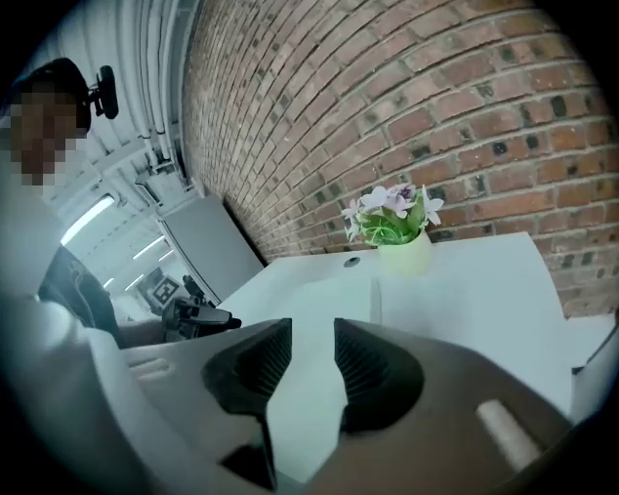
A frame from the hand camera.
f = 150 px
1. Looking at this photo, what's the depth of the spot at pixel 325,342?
26.6 centimetres
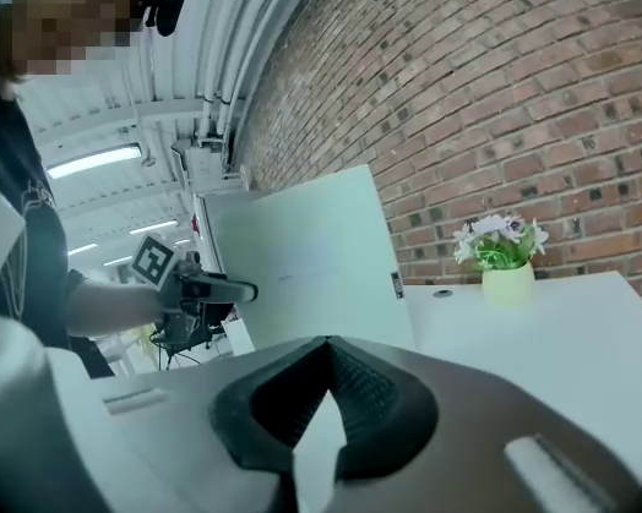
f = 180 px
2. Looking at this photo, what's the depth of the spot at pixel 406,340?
23.6 centimetres
